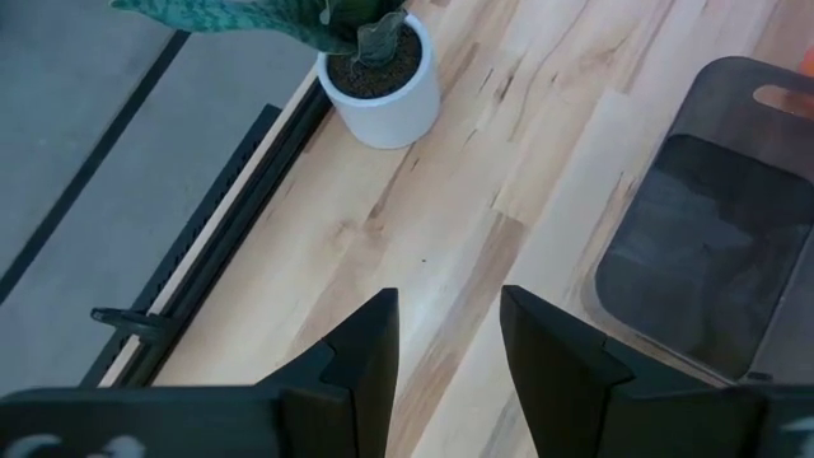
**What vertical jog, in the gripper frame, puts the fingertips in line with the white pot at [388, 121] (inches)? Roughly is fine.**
Shift 1 in up.

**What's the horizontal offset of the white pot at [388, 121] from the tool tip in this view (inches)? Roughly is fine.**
Close to 1 in left.

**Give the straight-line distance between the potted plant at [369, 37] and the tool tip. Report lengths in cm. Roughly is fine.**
Estimated at 20 cm.

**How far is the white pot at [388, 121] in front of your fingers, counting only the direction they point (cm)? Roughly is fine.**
Around 26 cm forward.

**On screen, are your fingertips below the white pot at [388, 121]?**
Yes.

